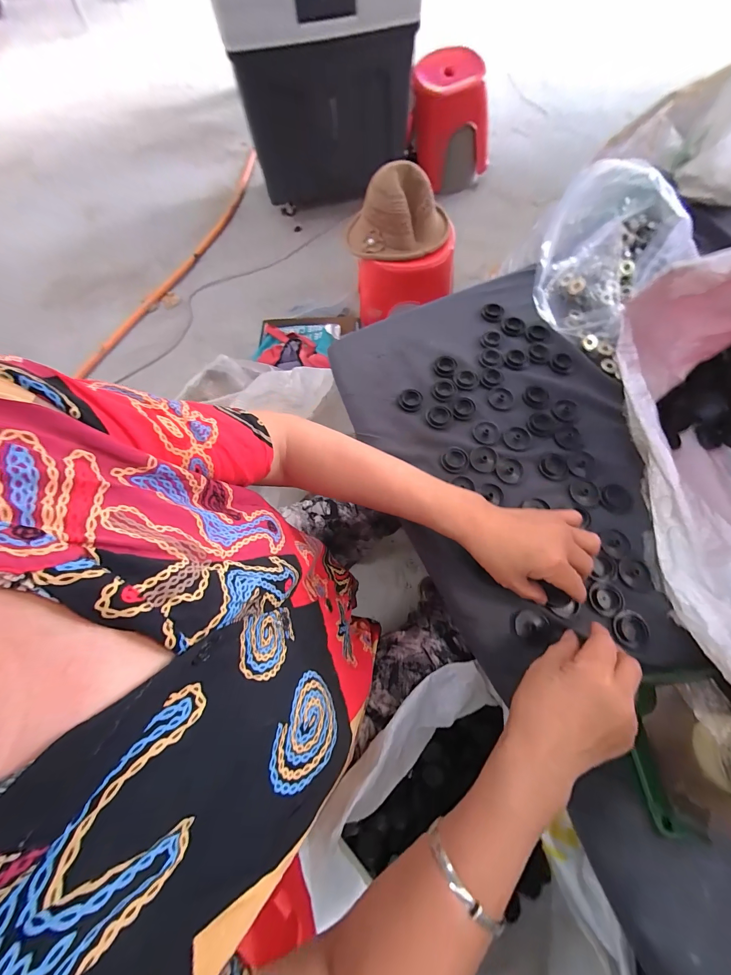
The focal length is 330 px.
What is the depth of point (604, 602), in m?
0.349
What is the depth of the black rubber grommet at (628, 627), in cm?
33.8
